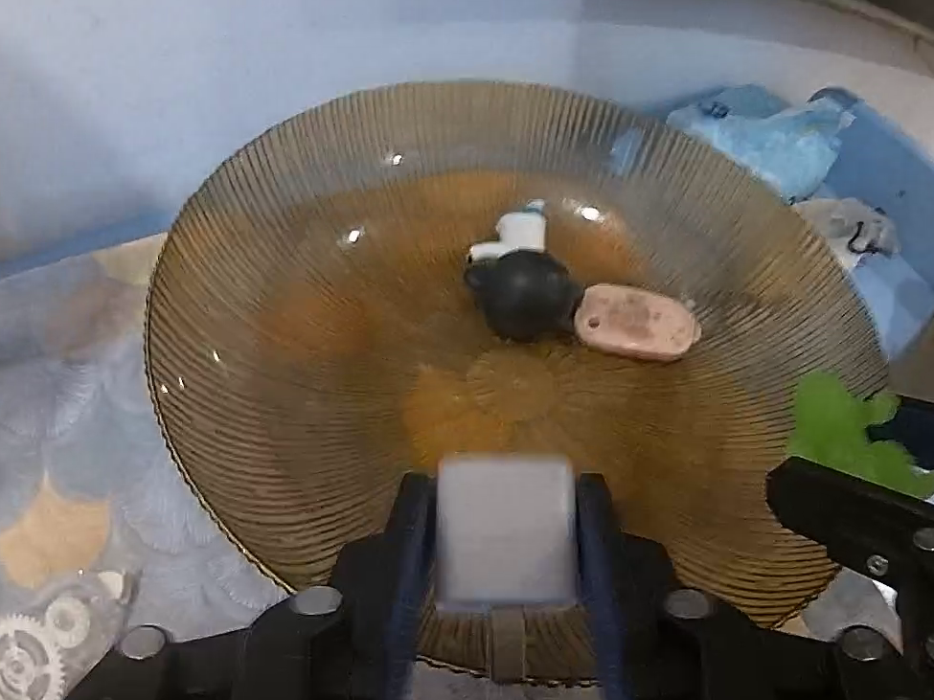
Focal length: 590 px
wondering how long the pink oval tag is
From one end to the other, the pink oval tag is roughly 6.0 centimetres.
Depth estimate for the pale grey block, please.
The distance between the lens and the pale grey block is 10.4 centimetres.
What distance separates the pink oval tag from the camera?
The picture puts the pink oval tag at a depth of 26.2 centimetres.
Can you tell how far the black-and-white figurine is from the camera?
The z-distance from the camera to the black-and-white figurine is 25.3 centimetres.
